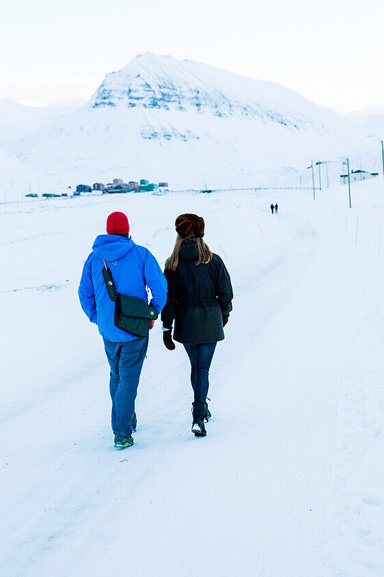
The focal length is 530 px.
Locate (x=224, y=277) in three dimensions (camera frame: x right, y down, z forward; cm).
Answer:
(31, -10, 511)

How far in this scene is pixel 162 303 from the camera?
4.86 metres

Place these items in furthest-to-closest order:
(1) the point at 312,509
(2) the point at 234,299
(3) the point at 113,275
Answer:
(2) the point at 234,299
(3) the point at 113,275
(1) the point at 312,509

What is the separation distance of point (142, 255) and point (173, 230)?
2566 cm

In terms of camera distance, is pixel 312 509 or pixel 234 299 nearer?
pixel 312 509

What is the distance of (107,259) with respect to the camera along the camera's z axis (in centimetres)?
479

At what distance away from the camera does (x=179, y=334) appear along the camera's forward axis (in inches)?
200

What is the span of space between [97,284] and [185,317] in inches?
34.5

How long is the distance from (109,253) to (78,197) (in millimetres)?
74058

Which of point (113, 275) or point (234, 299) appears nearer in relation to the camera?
point (113, 275)

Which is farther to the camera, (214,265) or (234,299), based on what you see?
(234,299)

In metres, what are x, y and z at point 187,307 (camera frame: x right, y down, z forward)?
(-0.04, 0.18, 5.06)

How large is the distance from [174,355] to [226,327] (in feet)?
5.24

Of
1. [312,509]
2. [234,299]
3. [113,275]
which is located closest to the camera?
[312,509]

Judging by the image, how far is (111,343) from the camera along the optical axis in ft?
16.3

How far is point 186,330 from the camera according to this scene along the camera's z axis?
504 centimetres

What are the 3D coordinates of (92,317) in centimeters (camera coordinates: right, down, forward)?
(-95, 28, 509)

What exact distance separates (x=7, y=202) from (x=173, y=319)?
59.4m

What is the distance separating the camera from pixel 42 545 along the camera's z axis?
363 centimetres

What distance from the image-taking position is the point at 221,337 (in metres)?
5.16

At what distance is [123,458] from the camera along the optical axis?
481 centimetres

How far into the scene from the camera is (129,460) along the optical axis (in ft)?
15.6

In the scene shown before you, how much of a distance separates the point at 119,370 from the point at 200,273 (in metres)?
1.18
